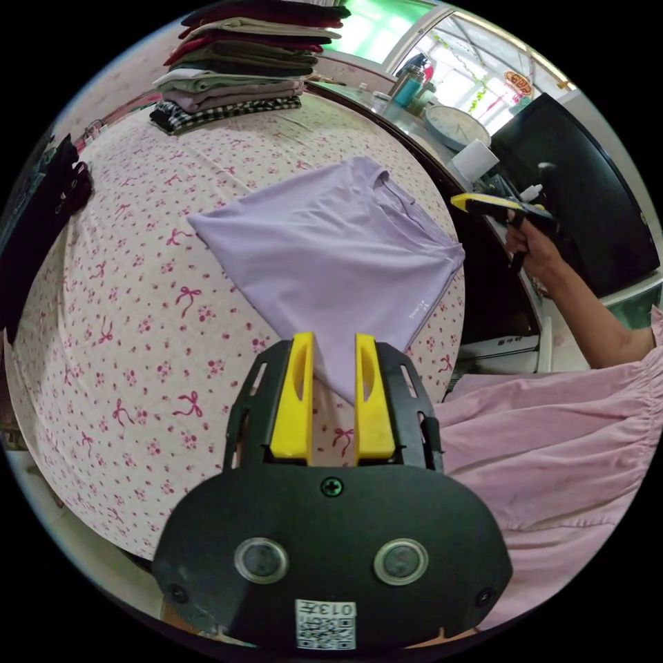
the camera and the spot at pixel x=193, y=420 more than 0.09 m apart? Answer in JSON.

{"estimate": true}

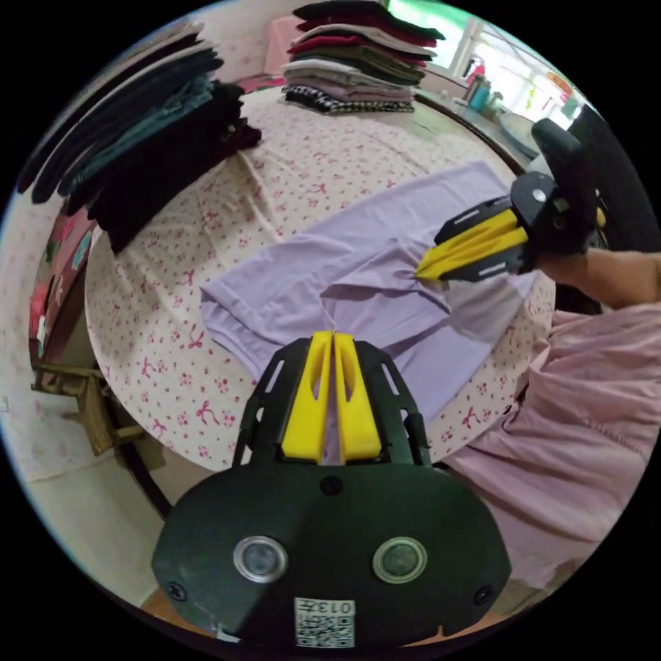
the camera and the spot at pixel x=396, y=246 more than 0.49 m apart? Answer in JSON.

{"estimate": false}

